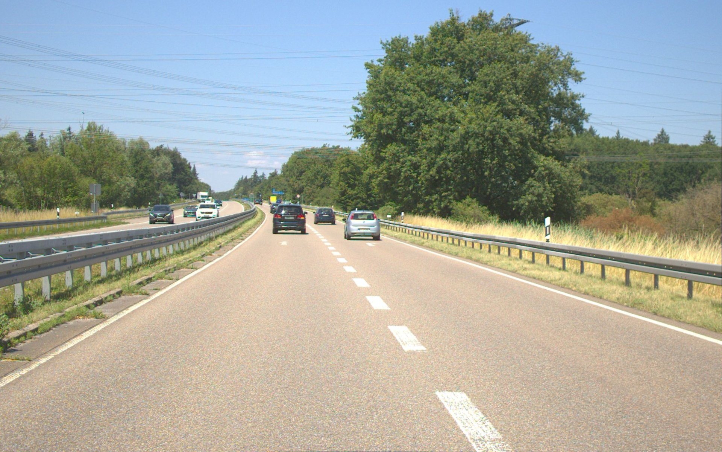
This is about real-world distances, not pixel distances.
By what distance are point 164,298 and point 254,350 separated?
785 cm

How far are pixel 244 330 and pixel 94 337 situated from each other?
1.92 m

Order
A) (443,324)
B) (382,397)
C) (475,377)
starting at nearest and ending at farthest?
(382,397) → (475,377) → (443,324)

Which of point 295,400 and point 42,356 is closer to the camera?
point 295,400

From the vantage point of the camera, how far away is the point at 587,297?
2287 centimetres

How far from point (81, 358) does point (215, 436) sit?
478 centimetres

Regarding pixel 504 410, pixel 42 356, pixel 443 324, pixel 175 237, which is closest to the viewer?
pixel 504 410

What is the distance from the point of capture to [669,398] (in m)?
10.5

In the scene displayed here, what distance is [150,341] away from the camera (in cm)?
1471

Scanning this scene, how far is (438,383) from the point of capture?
11331 mm

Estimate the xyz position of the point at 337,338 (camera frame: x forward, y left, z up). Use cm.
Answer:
(1517, 25, -137)

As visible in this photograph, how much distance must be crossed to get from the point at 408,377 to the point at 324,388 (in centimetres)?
112

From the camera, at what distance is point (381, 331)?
16.2m

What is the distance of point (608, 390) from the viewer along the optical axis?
11.0 m

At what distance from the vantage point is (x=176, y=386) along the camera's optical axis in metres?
11.0

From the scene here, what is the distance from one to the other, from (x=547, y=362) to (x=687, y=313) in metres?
6.20

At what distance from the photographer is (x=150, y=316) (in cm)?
1794

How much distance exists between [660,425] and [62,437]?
4185 millimetres

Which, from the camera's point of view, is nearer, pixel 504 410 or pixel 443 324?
pixel 504 410

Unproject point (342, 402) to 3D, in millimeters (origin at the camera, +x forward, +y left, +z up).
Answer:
(10219, 125, -1425)

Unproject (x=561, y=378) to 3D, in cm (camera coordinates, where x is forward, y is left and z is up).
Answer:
(1179, -186, -143)

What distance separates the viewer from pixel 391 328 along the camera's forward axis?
16.4 meters
